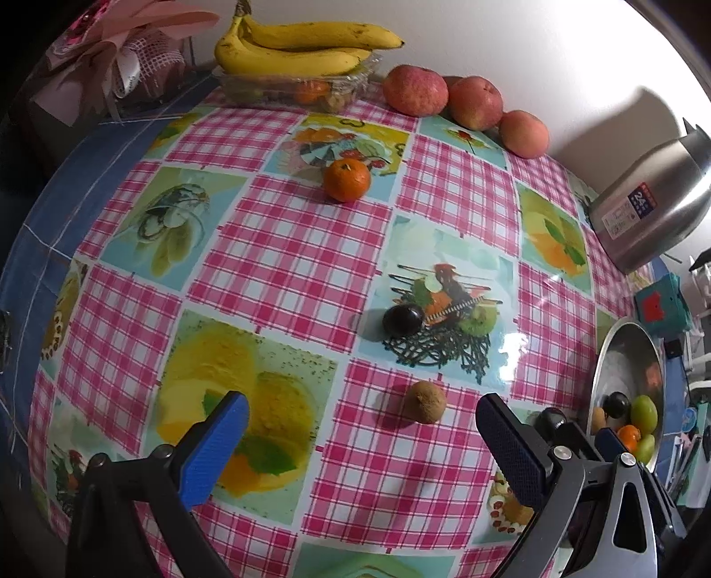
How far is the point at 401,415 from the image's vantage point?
0.542ft

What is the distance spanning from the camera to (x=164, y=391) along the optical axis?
0.473 feet

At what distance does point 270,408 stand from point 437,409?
100 mm

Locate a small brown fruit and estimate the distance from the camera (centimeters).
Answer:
(425, 401), 14.8 centimeters

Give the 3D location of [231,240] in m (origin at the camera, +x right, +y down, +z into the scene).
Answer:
(-0.097, -0.055, 0.184)

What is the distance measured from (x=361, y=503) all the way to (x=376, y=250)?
0.18 m

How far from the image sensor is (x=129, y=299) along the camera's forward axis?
157 millimetres

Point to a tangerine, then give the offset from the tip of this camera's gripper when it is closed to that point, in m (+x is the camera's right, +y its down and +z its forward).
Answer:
(345,179), offset (-0.010, -0.133, 0.052)

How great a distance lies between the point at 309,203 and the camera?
203 millimetres

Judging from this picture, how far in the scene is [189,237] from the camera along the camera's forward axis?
18.0 cm

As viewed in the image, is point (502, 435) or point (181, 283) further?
point (181, 283)

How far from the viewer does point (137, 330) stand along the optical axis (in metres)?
0.15

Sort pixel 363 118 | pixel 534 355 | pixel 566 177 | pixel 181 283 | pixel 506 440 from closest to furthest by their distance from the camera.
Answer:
pixel 506 440 < pixel 181 283 < pixel 534 355 < pixel 363 118 < pixel 566 177

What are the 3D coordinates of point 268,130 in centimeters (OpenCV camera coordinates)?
(-9.5, -18.9, 22.4)

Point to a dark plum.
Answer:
(403, 320)

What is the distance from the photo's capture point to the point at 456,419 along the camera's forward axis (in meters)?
0.17

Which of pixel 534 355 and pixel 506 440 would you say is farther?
pixel 534 355

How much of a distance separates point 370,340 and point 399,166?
166 millimetres

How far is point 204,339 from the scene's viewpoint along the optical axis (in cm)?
16.0

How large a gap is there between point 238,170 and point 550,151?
1.457ft
